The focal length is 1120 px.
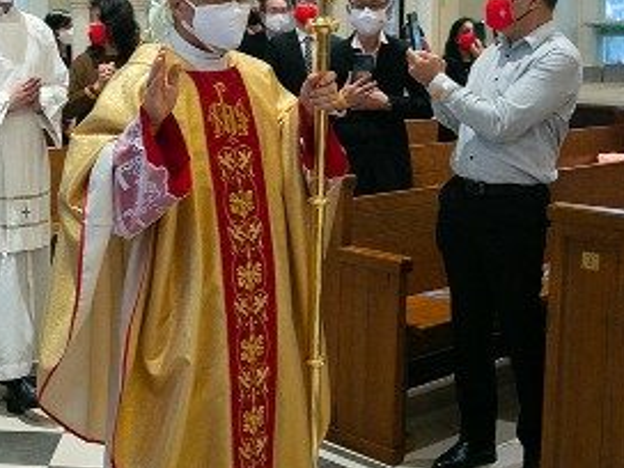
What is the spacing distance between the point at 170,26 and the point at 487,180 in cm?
127

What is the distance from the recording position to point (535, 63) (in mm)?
3331

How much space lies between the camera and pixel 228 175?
8.03 ft

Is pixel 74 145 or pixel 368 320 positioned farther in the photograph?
pixel 368 320

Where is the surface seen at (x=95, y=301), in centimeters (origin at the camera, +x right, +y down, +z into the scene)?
(-48, 15, 244)

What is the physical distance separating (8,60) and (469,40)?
245cm

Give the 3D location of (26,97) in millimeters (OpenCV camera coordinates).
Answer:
(-1047, -501, 3984)

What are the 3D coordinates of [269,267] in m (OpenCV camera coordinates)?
(-0.10, 0.07, 2.52)

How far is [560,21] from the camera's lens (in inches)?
419

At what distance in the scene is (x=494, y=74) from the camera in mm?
3462

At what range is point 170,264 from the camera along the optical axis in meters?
2.38

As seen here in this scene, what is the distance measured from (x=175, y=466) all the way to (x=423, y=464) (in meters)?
1.62

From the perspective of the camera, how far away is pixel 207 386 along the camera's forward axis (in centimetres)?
237

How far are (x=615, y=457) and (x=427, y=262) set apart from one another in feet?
4.47

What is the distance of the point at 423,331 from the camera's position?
391cm

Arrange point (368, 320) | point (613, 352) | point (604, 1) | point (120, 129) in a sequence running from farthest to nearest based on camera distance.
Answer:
point (604, 1) > point (368, 320) > point (613, 352) > point (120, 129)

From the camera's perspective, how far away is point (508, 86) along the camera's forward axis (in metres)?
3.39

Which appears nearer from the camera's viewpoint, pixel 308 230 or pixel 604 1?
pixel 308 230

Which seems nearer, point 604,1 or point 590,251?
point 590,251

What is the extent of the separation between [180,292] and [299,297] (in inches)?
13.2

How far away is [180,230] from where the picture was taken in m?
2.40

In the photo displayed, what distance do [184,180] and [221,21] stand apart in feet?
1.24

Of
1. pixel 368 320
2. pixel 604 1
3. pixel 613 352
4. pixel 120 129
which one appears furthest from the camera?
pixel 604 1
